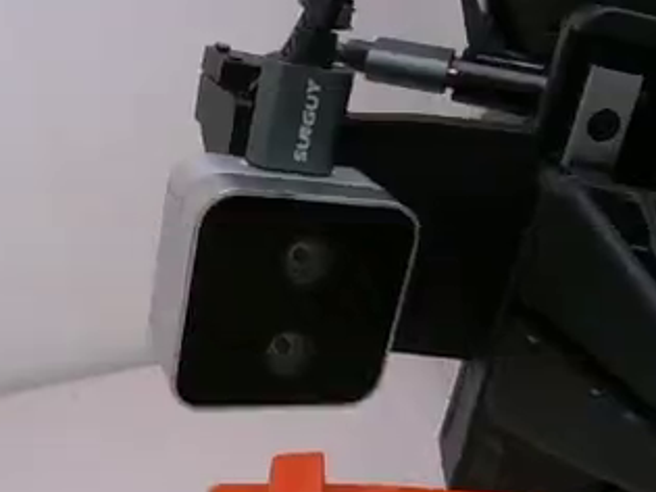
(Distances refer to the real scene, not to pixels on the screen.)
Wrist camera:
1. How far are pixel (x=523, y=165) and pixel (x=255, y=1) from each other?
~71.4 cm
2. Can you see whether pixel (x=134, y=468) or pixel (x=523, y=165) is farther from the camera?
Pixel (x=134, y=468), it's more distant.
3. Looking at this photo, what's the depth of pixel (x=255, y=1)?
83.0 cm.
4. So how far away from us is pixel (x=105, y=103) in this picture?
82.4 cm.
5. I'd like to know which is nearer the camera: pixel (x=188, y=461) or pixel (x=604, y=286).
Pixel (x=604, y=286) is the nearer one.
